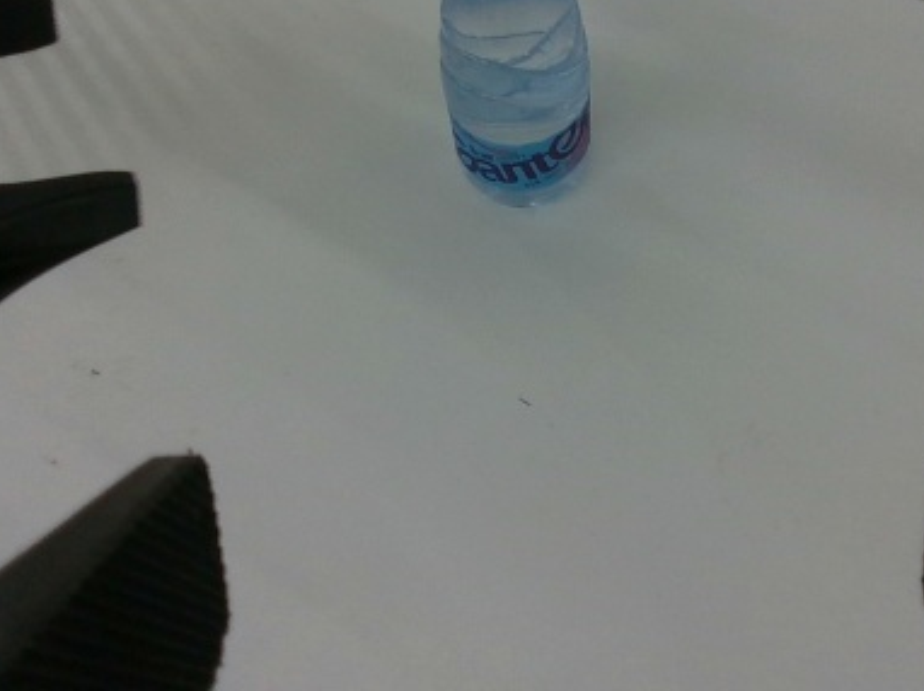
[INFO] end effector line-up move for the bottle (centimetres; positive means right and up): -1.5, +0.3
